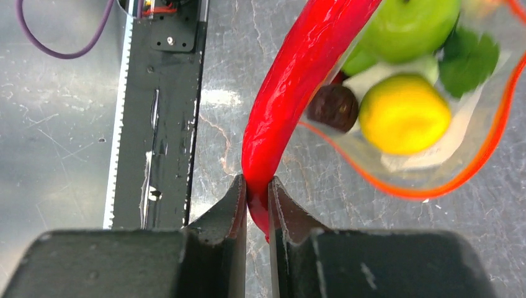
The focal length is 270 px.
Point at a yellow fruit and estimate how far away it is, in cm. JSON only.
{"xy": [404, 117], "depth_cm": 21.7}
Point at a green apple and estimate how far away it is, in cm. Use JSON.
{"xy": [360, 60], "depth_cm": 24.1}
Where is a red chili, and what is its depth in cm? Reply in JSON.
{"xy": [331, 21], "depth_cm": 10.1}
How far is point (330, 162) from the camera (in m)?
0.378
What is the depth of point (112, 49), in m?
0.417
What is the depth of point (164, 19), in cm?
40.2
